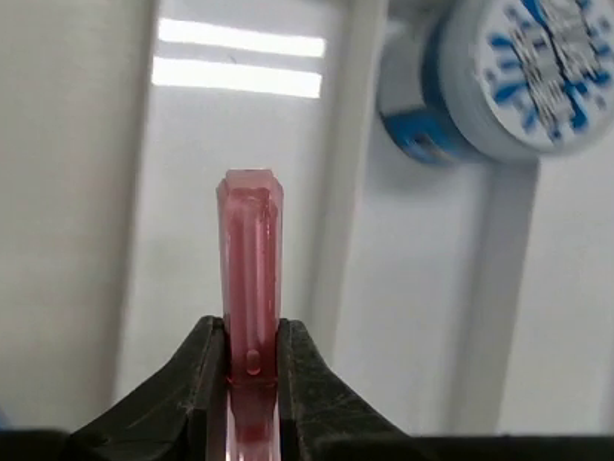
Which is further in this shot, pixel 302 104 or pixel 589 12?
pixel 302 104

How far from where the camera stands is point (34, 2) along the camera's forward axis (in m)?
0.213

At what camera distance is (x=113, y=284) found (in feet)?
0.745

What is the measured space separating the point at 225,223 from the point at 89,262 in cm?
11.7

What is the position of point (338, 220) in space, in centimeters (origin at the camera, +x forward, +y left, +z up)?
(24.3, -1.3, 0.4)

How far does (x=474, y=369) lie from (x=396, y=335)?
0.046 meters

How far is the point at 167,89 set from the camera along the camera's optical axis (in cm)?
23.0

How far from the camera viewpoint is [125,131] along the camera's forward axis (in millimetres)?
226

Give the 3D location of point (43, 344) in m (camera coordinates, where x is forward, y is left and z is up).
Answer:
(0.219, 0.103, -0.044)

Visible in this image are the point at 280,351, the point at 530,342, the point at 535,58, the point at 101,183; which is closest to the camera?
the point at 280,351

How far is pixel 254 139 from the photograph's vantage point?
9.46 inches

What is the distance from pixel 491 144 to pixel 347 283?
88 mm

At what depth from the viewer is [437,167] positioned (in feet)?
0.873

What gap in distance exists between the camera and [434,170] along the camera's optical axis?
26.6 cm

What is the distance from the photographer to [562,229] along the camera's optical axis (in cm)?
29.0

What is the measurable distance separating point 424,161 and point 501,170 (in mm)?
40

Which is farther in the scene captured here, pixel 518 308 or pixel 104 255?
pixel 518 308

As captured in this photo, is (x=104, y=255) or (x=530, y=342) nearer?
(x=104, y=255)

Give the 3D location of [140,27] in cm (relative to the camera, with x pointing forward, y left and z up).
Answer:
(22.6, 6.4, 7.8)

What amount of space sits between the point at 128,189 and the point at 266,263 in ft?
0.384

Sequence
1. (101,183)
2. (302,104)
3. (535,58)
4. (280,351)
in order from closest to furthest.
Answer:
(280,351)
(535,58)
(101,183)
(302,104)

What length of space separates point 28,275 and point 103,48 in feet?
0.299

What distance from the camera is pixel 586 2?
0.654 ft
